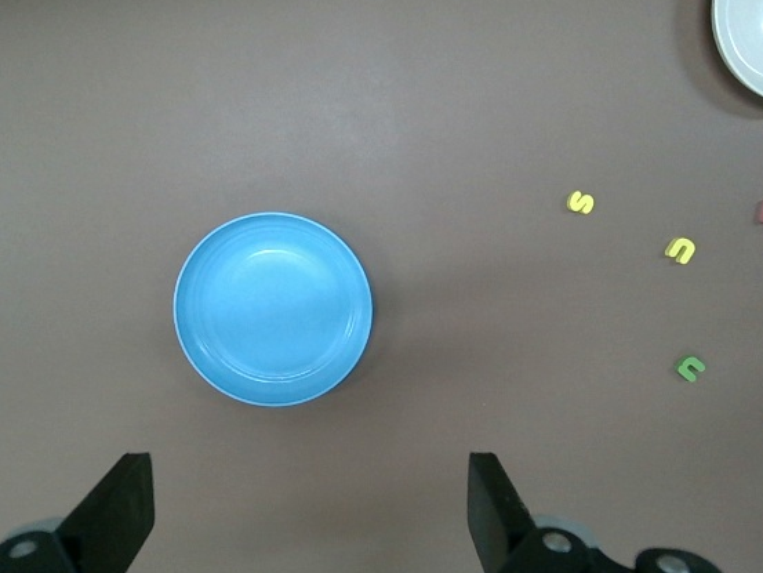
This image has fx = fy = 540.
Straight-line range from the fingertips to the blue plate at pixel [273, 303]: 39 cm.
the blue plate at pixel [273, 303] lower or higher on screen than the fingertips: Higher.
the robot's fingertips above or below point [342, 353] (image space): Below.
